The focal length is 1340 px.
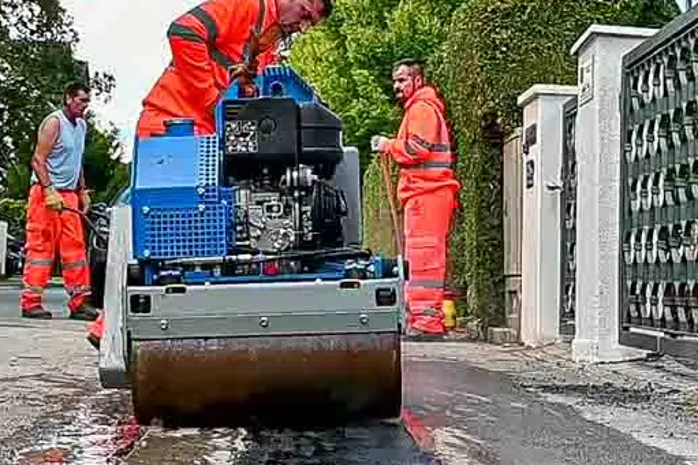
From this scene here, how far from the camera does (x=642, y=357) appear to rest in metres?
8.78

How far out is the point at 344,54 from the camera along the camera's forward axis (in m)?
30.0

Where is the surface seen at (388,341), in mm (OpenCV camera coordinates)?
(158, 436, 5398)

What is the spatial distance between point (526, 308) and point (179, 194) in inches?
225

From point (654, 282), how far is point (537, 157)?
2.93m

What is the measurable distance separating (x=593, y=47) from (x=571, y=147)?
1.06 m

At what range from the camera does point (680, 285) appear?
23.3ft

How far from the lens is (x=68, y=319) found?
41.3 ft

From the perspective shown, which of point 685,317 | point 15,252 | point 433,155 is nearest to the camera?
point 685,317

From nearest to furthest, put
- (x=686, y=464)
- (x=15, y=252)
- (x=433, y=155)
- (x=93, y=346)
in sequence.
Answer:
(x=686, y=464), (x=93, y=346), (x=433, y=155), (x=15, y=252)

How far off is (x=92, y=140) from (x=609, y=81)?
30115mm

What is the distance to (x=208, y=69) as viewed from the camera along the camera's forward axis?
20.7ft

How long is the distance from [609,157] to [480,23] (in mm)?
2808

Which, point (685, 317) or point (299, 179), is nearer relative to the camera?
point (299, 179)

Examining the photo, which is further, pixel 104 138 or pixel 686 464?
pixel 104 138

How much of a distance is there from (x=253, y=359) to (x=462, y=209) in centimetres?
762

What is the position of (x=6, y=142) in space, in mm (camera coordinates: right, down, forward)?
(-9661, -2527, 37334)

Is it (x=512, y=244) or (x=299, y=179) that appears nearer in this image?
(x=299, y=179)

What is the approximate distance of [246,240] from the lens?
5664mm

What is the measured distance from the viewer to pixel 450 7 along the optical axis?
29.3 meters

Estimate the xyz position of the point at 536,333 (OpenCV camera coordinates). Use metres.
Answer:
(1.44, 0.78, 10.45)

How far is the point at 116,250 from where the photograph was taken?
19.3 feet

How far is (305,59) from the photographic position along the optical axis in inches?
1236
